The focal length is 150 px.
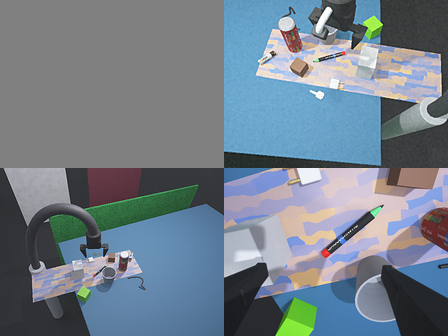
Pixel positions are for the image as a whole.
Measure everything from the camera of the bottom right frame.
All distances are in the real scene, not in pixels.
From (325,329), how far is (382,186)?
11.83 inches

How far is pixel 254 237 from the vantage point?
6.42 inches

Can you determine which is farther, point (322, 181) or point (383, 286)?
point (383, 286)

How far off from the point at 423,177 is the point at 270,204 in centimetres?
20.6

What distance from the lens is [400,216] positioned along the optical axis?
23.7 cm

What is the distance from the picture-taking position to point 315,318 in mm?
323

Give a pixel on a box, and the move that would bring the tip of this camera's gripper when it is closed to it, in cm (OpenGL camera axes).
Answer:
[256,247], offset (-7.6, 2.0, -4.2)

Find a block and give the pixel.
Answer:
(297, 319)

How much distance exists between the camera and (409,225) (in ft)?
0.795

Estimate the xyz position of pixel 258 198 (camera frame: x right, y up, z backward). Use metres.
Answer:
(-0.115, 0.079, -0.227)

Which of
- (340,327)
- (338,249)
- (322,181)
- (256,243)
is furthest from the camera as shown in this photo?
(340,327)

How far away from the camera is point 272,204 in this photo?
0.755ft

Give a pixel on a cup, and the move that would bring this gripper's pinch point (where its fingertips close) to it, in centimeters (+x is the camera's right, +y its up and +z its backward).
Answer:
(373, 291), offset (7.3, -5.2, -14.0)

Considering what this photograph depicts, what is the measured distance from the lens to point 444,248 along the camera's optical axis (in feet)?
0.640

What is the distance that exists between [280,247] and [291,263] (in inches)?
2.05

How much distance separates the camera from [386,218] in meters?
0.238

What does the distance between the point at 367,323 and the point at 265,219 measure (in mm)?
281

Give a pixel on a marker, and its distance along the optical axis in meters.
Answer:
[351,232], 0.233 meters

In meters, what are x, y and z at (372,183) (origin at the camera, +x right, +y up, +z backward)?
(0.051, 0.097, -0.218)

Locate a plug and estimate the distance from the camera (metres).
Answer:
(307, 175), 0.203 metres

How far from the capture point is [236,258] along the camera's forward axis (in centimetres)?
17.0

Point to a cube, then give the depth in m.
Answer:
[412,177], 0.177 m

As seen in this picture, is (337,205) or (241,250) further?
(337,205)
